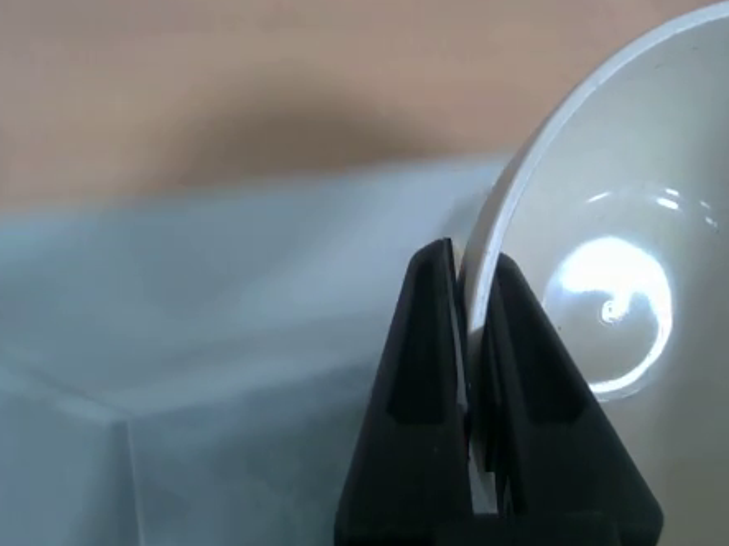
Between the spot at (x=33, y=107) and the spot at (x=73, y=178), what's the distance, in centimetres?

Looks like 3.0 cm.

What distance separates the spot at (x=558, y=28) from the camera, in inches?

I'd estimate 10.0 in.

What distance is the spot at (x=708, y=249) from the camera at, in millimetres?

The camera is 152 mm from the spot at (x=708, y=249).

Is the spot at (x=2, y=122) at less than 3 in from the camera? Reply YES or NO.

NO

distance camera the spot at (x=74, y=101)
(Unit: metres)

It's roughly 0.192 m from the lens.

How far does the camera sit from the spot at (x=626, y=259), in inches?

Around 6.1 in.

